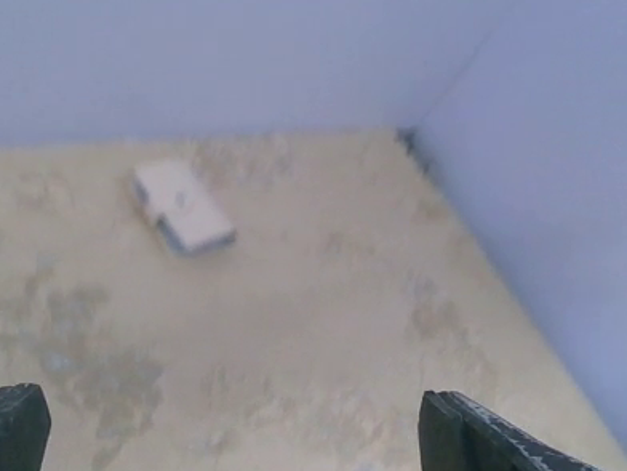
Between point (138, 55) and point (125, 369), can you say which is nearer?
point (125, 369)

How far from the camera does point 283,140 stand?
879 millimetres

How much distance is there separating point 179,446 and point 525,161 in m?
0.59

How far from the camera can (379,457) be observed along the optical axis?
2.083 feet

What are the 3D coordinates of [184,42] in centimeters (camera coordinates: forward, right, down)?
(68.5, -12.8, -18.8)

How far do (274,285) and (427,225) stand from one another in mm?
277

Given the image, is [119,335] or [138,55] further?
[138,55]

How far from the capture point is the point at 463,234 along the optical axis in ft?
3.05

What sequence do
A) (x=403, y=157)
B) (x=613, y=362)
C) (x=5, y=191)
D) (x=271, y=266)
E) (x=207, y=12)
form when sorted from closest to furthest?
(x=5, y=191) → (x=207, y=12) → (x=271, y=266) → (x=613, y=362) → (x=403, y=157)

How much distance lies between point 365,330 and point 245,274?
0.466 feet

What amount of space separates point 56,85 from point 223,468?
385 mm

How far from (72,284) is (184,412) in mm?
152

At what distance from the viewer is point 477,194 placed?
977 millimetres

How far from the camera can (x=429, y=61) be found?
0.92m

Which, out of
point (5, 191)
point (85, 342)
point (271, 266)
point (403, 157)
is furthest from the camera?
point (403, 157)

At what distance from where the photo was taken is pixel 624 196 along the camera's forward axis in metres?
0.82

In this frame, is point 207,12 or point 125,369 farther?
point 207,12

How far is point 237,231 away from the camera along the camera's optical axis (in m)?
0.74

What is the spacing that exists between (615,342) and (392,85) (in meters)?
0.42

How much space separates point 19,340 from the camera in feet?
1.77

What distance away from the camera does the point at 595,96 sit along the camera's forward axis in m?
0.83

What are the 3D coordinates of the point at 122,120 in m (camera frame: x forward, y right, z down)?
(0.723, -0.203, -0.120)

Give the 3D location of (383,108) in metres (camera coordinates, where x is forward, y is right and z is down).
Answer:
(0.959, 0.092, -0.171)
